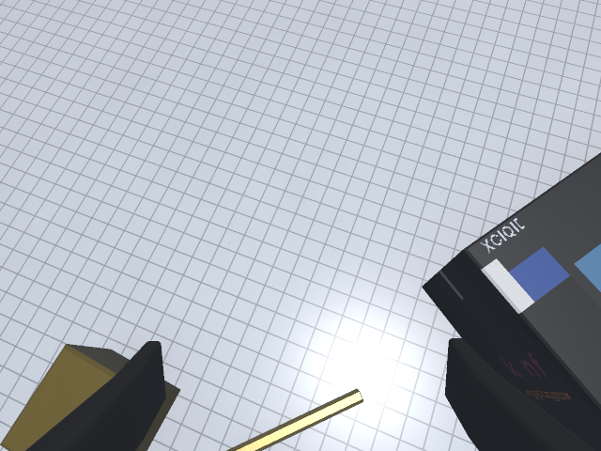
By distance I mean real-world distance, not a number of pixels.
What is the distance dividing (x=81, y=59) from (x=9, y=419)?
205 mm

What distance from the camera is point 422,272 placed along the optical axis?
20.2 cm

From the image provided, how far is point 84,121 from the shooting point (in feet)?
0.80

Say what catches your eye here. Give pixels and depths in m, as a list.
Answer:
- cube [70,391]: 0.153 m

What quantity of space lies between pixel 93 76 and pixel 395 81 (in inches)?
7.24

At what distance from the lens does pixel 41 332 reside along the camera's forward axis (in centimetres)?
20.1

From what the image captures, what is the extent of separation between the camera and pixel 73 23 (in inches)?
10.61

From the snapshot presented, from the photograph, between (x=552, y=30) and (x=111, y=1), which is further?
(x=111, y=1)

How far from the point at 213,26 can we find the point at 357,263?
0.18m

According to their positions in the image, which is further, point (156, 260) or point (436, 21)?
point (436, 21)

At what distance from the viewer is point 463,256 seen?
142mm

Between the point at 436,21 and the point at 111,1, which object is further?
the point at 111,1

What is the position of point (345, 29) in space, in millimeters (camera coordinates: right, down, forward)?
(28, -122, 256)

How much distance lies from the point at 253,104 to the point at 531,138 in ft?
0.51

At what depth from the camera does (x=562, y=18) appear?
250mm

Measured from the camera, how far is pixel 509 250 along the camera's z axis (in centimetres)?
13.7

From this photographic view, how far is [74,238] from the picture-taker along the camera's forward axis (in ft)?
0.71

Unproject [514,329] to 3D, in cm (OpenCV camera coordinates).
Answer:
(7.2, 3.5, 14.0)
